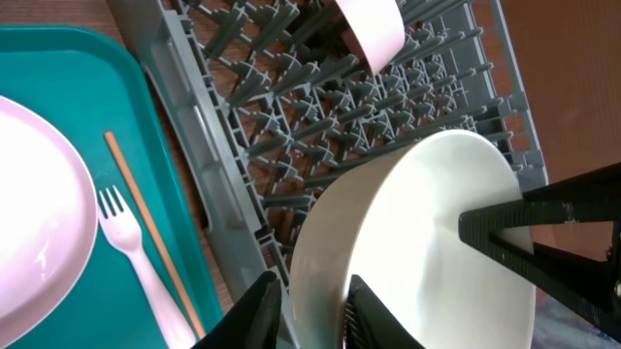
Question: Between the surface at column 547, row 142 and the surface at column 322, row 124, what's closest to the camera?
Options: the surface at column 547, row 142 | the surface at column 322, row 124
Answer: the surface at column 322, row 124

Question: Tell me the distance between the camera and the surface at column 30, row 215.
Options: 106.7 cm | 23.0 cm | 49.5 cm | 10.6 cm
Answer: 23.0 cm

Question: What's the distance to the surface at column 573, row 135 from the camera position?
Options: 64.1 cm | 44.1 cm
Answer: 64.1 cm

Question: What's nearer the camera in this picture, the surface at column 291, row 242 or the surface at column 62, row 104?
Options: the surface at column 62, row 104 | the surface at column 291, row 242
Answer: the surface at column 62, row 104

